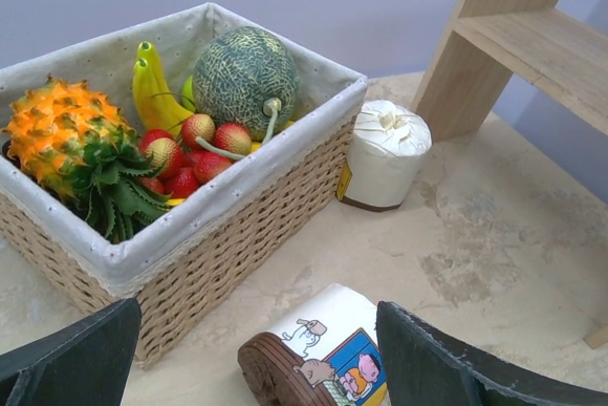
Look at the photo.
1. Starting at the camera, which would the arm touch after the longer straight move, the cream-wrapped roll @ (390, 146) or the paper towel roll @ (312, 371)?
The cream-wrapped roll.
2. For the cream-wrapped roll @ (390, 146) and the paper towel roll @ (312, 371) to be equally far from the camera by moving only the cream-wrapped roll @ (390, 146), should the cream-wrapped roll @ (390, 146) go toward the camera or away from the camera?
Toward the camera.
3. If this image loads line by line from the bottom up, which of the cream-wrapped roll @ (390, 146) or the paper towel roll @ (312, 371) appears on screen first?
The paper towel roll.
